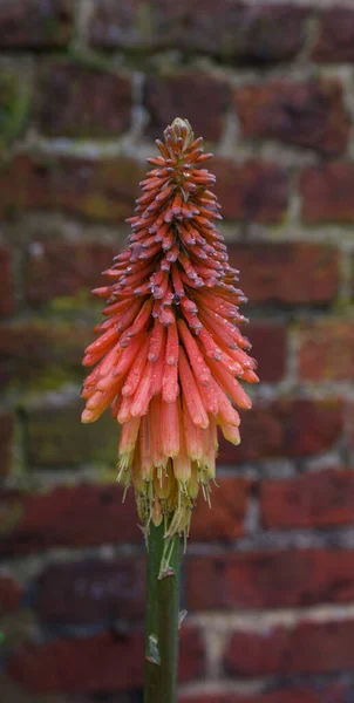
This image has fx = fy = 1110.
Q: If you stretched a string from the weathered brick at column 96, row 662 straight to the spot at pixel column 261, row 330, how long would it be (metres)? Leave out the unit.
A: 0.409
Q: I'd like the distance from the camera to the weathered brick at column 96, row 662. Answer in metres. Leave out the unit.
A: 1.217
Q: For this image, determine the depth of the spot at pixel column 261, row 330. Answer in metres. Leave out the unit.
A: 1.160
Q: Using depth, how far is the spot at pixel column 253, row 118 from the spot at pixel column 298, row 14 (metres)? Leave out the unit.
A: 0.112
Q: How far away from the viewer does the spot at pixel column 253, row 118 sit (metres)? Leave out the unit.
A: 1.133
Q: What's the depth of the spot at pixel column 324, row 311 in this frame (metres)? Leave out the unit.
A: 1.179
